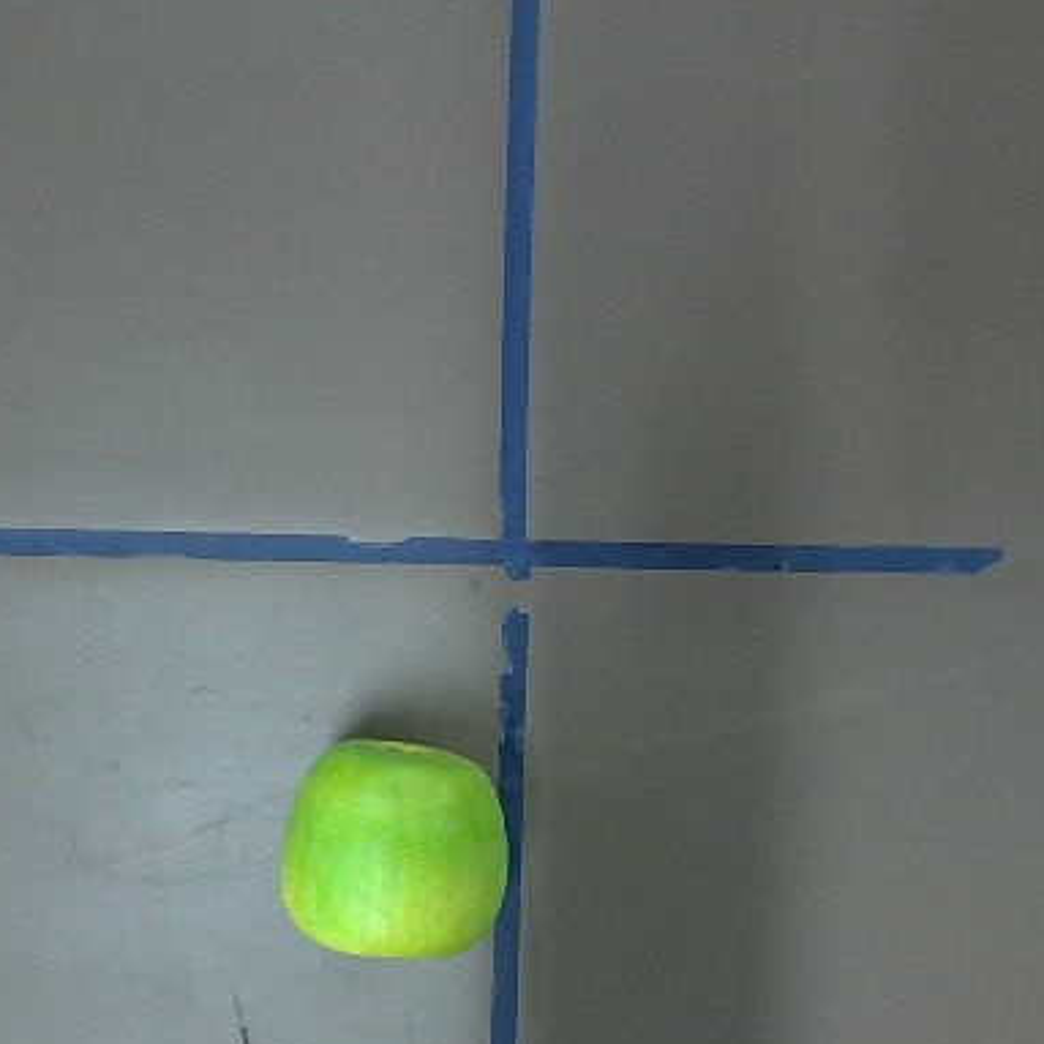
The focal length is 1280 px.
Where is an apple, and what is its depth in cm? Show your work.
Position in the image: (396, 838)
Edge pixels: (287, 840), (504, 860)
Size in the image = √((504 − 287)² + (860 − 840)²) = 218 px
True size ≈ 7.7 cm
Distance = focal length × true size / size in the image = 1280 × 7.7 / 218 = 45.2 cm
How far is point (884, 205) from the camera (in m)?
0.455
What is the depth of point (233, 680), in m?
0.486
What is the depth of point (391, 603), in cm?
48.2
